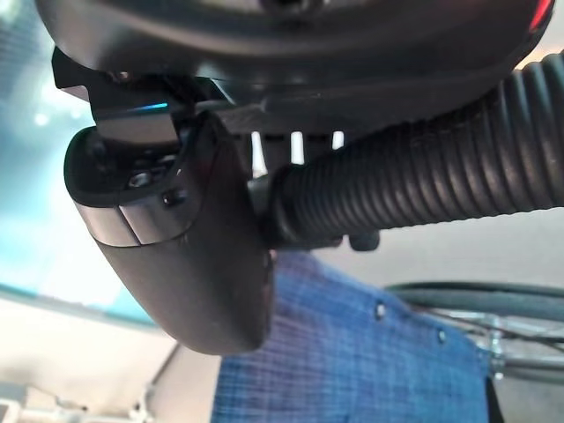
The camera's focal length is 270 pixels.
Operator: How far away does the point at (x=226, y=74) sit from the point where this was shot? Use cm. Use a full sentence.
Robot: The camera is separated from the point at (x=226, y=74) by 5 cm.
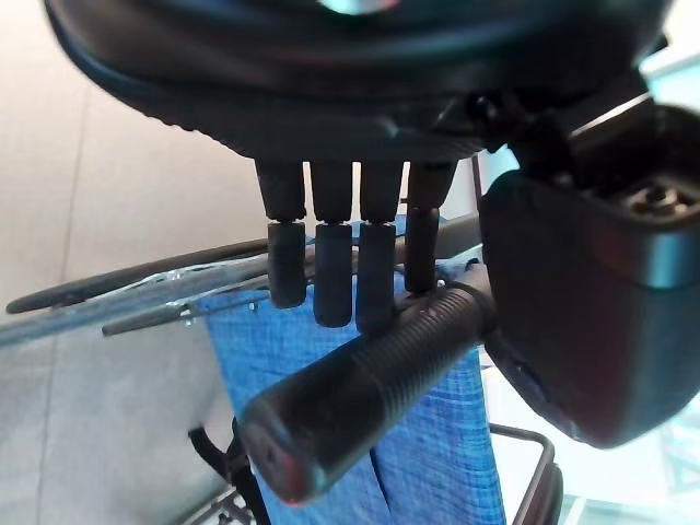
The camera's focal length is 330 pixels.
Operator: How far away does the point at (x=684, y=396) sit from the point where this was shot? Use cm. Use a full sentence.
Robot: The camera is separated from the point at (x=684, y=396) by 6 cm.
